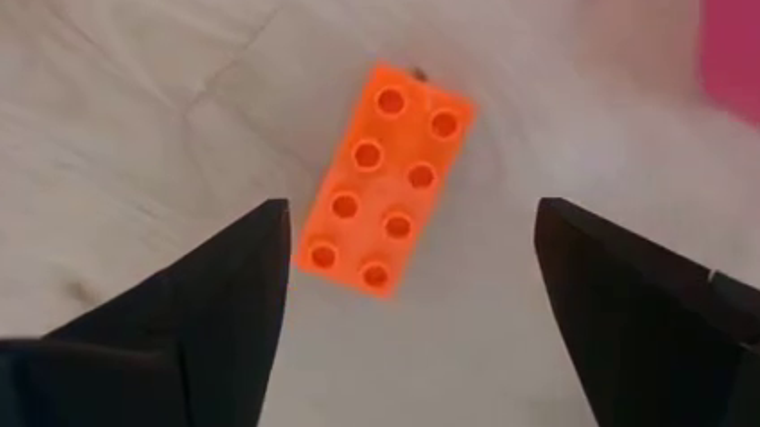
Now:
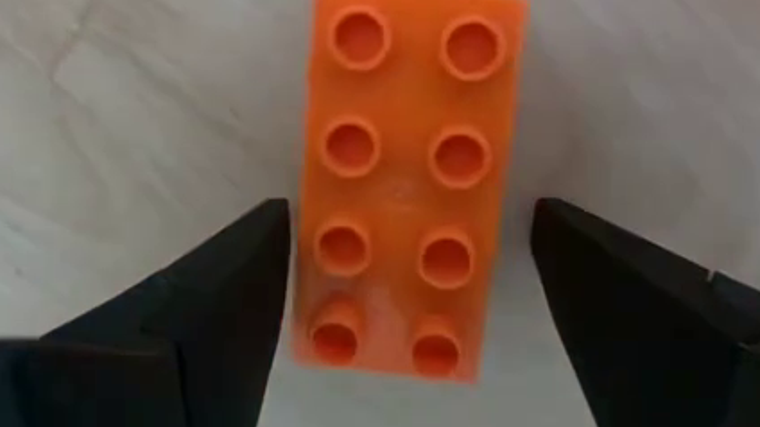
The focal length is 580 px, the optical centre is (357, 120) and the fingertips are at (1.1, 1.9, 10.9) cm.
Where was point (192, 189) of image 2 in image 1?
[264, 187]
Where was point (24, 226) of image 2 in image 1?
[152, 211]
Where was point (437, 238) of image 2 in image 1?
[396, 215]
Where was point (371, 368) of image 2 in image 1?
[339, 277]
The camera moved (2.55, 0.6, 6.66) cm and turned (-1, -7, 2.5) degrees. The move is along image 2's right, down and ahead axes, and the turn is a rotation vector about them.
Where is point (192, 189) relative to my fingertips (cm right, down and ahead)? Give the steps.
Match in image 1: (264, 187)
Lens distortion: small
With the camera's turn undone = (264, 187) rotated by (1, 7, -2.5) degrees = (338, 178)
Shift in x = 338 − 192 = 146 px
Pixels from centre = 338 − 357 = -19 px
Depth = (focal length × move right − pixels from centre × move ahead) / shift = (580 × 2.55 − (-19) × 6.66) / 146 = (1479 − (-126.54)) / 146 = 1605.54 / 146 = 11.0 cm
Right of the camera = (x − centre x) × depth / focal length = (192 − 357) × 11.0 / 580 = -3.1 cm
Down from the camera = (y − centre y) × depth / focal length = (189 − 120) × 11.0 / 580 = 1.3 cm
From the fingertips = (right, down, depth) − fingertips = (-3.1, 1.3, 11.0) − (1.1, 1.9, 10.9) = (-4.2, -0.6, 0.1) cm
Between the fingers? maybe
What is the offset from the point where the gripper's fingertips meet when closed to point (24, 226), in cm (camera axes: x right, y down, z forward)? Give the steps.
Match in image 1: (152, 211)
Lens distortion: small
With the camera's turn undone = (152, 211) rotated by (1, 7, -2.5) degrees = (233, 205)
Shift in x = 233 − 24 = 209 px
Pixels from centre = 233 − 357 = -124 px
Depth = (focal length × move right − pixels from centre × move ahead) / shift = (580 × 2.55 − (-124) × 6.66) / 209 = (1479 − (-825.84)) / 209 = 2304.84 / 209 = 11.0 cm
Right of the camera = (x − centre x) × depth / focal length = (24 − 357) × 11.0 / 580 = -6.3 cm
Down from the camera = (y − centre y) × depth / focal length = (226 − 120) × 11.0 / 580 = 2.0 cm
From the fingertips = (right, down, depth) − fingertips = (-6.3, 2.0, 11.0) − (1.1, 1.9, 10.9) = (-7.4, 0.1, 0.1) cm
Between the fingers? no
